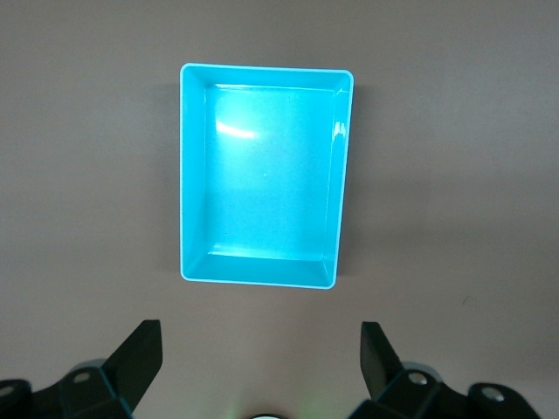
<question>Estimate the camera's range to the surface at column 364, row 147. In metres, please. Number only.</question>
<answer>0.579</answer>
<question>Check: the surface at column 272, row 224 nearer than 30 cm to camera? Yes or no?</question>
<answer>No.</answer>
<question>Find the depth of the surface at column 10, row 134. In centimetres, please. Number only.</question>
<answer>58.4</answer>
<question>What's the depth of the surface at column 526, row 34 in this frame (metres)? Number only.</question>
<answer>0.539</answer>
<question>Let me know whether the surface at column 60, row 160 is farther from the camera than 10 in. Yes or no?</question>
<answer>Yes.</answer>
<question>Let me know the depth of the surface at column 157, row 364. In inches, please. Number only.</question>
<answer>5.8</answer>
